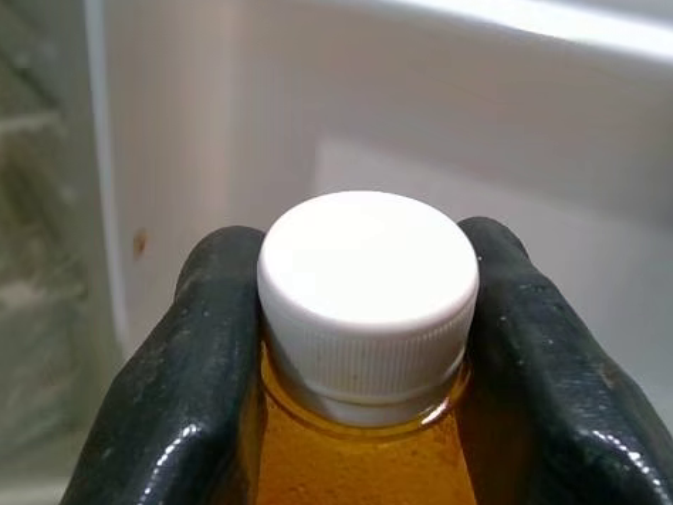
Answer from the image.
At what distance from the camera does the bottle @ <364, 454> appear?
7.7cm
In this photo, does the white ribbed screw cap @ <368, 300> lie less than 4cm from the point the shot was taken from?
no
Is it the spot at <543, 301> or the spot at <511, 169> that's closer to the camera?
the spot at <543, 301>
Estimate the distance from the camera to the spot at <554, 311>.
7.0cm
Are the camera and the spot at <7, 53> less than 25cm apart?
no
What's the camera depth reading for the spot at <572, 29>?
17.8cm
Depth estimate for the spot at <584, 331>, please.
6.9cm
